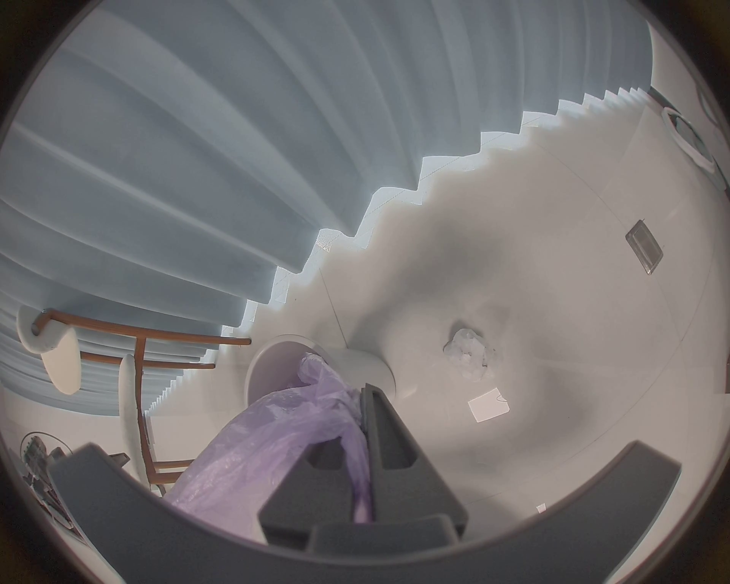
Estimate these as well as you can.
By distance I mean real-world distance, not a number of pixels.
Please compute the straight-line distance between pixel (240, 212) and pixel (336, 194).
Roughly 0.224 m in a straight line.
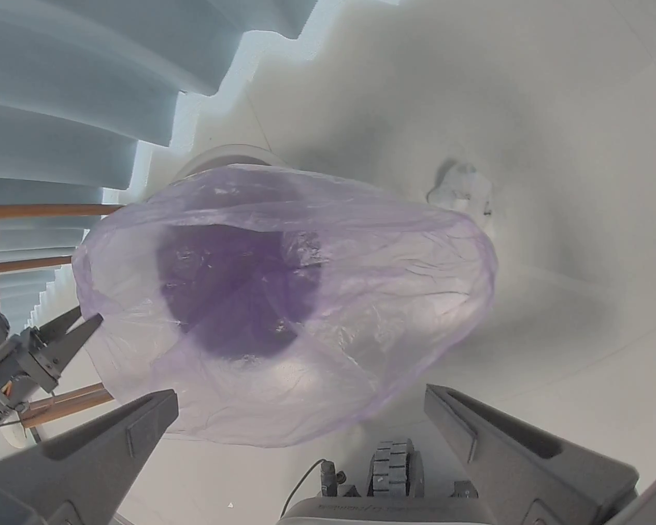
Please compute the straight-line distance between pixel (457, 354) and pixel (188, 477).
Roughly 0.898 m in a straight line.
